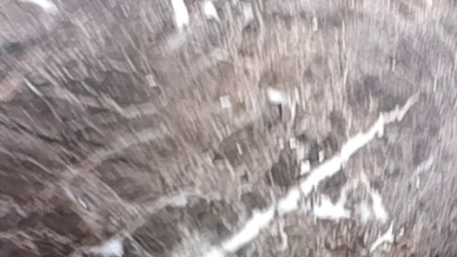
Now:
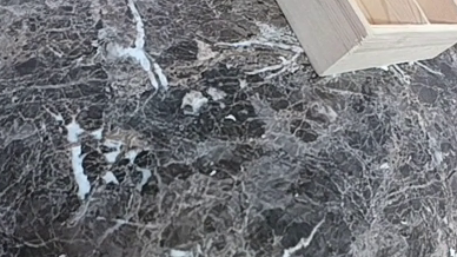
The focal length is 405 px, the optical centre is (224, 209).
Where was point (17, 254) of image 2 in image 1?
[102, 77]
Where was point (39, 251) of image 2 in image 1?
[128, 77]
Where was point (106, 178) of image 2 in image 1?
[207, 13]
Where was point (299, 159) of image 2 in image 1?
[397, 35]
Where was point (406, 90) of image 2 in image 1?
out of view
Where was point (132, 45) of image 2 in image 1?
out of view
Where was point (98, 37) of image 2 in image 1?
out of view
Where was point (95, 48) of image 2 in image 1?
out of view
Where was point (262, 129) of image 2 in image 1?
out of view
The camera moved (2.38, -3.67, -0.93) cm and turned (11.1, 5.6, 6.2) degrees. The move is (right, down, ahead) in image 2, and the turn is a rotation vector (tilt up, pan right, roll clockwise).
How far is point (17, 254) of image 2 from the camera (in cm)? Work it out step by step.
In image 1: (102, 77)
Lens distortion: too large to triangulate
Estimated depth ≈ 16.1 cm
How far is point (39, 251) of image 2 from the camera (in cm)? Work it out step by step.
In image 1: (128, 77)
Lens distortion: too large to triangulate
Estimated depth ≈ 16.6 cm
